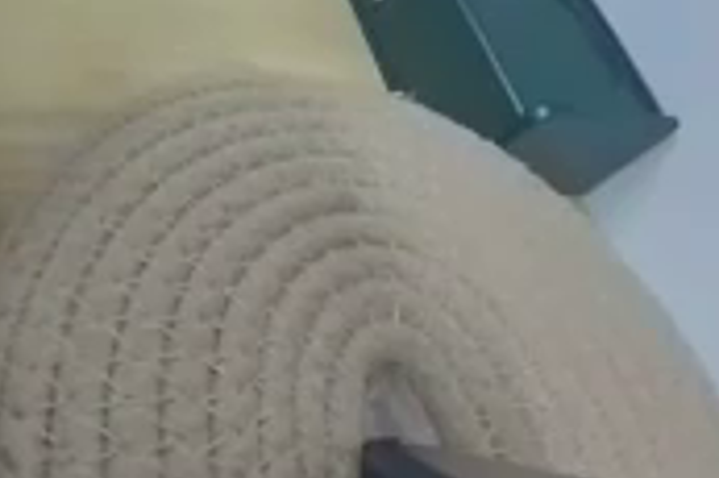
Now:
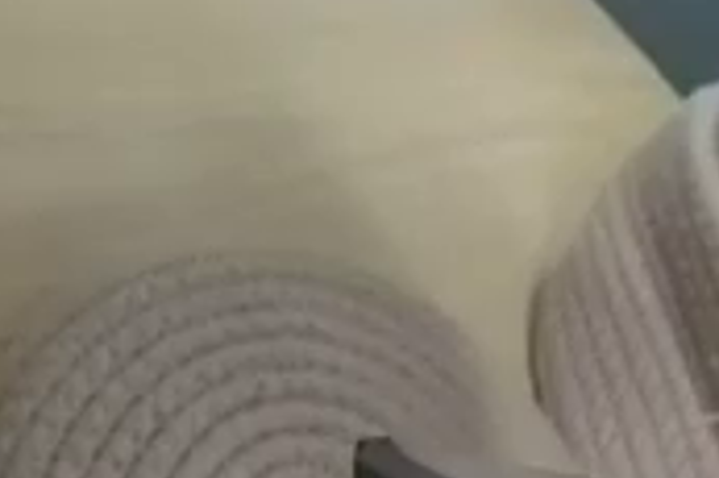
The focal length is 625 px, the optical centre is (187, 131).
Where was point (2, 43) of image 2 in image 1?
out of view
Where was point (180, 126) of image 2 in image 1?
out of view
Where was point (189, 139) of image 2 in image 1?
out of view
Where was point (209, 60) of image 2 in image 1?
out of view
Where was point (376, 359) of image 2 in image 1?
out of view
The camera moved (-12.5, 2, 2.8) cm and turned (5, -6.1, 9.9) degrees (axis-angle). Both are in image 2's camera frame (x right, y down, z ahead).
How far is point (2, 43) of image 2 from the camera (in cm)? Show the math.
Same point in image 1: out of view, so can't triangulate
Depth ~ 25.1 cm
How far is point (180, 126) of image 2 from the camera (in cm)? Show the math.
Same point in image 1: out of view, so can't triangulate
Depth ~ 23.9 cm
